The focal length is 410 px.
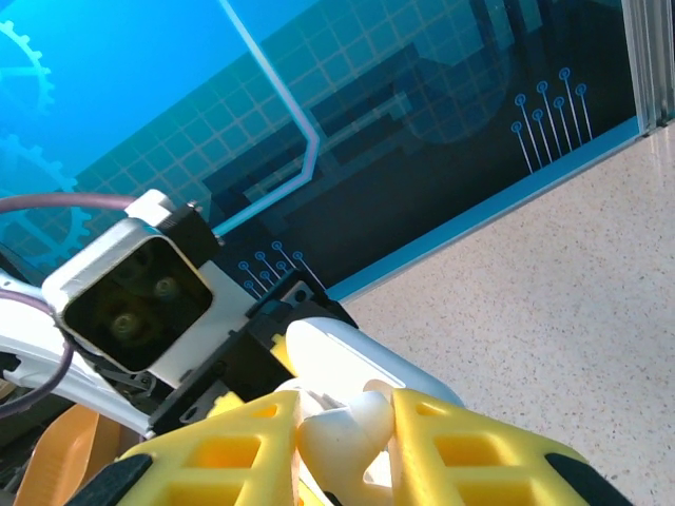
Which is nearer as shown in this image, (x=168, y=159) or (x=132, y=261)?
(x=132, y=261)

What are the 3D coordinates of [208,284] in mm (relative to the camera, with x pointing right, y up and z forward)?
(-51, -11, 162)

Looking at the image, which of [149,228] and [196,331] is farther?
[196,331]

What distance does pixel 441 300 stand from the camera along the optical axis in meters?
0.616

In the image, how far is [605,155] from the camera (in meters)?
0.659

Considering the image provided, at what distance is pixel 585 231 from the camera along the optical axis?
0.567m

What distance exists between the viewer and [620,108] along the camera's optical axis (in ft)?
2.236

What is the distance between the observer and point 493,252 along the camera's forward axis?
2.062ft

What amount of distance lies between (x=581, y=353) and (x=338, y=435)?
46.7cm

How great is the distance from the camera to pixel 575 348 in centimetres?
46.3

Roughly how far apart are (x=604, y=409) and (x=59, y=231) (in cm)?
79.1

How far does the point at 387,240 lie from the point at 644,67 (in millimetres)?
482

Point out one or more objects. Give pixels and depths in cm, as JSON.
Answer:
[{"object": "case", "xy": [353, 364], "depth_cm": 10.2}]

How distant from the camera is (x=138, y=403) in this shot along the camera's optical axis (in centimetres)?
28.5

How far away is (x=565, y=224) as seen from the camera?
59.5 centimetres

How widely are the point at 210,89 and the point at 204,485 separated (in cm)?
61.1

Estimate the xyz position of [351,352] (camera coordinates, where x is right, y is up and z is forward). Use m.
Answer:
(0.003, -0.024, 0.103)

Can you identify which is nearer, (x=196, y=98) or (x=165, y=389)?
(x=165, y=389)
